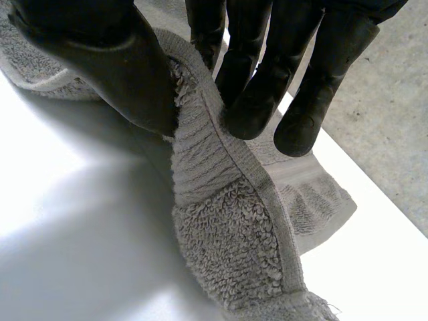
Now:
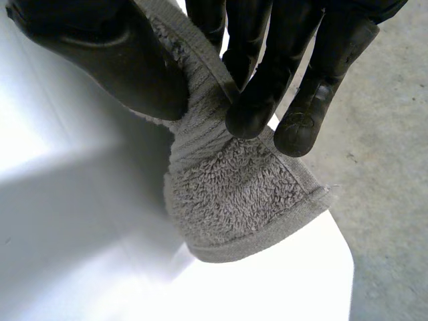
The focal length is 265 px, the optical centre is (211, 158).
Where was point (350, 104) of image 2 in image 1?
[427, 119]
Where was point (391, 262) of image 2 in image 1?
out of view
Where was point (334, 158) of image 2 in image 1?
[422, 181]
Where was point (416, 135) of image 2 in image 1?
out of view
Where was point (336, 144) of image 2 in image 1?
[422, 165]
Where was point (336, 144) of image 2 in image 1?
[420, 165]
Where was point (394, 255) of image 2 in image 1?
out of view
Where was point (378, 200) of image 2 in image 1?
out of view
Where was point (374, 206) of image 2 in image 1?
out of view
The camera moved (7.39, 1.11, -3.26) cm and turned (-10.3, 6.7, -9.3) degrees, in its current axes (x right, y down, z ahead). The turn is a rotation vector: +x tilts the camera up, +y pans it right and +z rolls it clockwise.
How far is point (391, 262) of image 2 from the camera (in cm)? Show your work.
In image 1: out of view, so can't triangulate
Depth by eye ≈ 61.6 cm
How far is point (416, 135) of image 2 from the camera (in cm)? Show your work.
In image 1: out of view, so can't triangulate
Depth by eye ≈ 53.5 cm
